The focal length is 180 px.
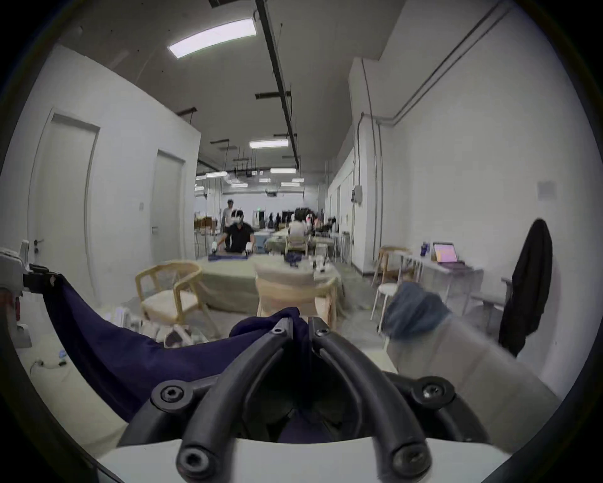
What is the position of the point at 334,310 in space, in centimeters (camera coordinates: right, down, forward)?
(24.9, 51.8, 128.4)

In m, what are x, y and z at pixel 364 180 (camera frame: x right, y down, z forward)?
(1.245, -1.223, 3.253)

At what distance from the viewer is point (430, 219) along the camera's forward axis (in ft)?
6.82

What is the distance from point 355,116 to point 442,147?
2638mm

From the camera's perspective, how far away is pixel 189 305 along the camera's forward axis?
3.676ft

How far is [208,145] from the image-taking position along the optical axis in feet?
25.09

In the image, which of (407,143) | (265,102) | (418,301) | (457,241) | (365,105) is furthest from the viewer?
(265,102)

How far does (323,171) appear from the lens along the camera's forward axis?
7.70 metres

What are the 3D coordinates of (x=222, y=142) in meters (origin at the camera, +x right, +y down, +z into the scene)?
(-4.005, -5.029, 7.583)

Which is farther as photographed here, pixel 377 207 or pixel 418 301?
pixel 377 207

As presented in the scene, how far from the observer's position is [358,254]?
3.64m

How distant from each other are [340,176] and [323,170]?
2331 mm

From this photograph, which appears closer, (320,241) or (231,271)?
(231,271)

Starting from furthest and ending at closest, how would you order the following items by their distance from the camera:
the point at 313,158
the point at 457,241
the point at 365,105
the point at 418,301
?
the point at 313,158, the point at 365,105, the point at 457,241, the point at 418,301

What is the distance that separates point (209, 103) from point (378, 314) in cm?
739.5

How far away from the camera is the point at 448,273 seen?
1120 millimetres

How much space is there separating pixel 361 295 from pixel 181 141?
13.561 ft

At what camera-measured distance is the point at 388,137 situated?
9.570 ft

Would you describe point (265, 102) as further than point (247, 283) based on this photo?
Yes

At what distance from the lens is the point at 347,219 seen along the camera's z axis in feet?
15.56

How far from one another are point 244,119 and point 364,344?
7.83 meters

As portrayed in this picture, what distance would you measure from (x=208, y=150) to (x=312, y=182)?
608.7 cm

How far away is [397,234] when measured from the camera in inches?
121.21
